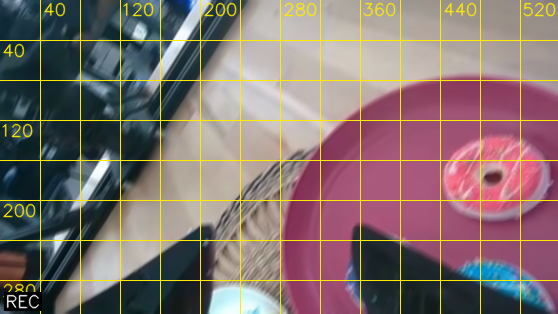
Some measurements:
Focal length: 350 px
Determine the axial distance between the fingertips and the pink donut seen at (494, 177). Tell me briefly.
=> Still 9.0 cm.
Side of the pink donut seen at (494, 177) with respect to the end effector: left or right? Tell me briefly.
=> Right, as far as I can tell.
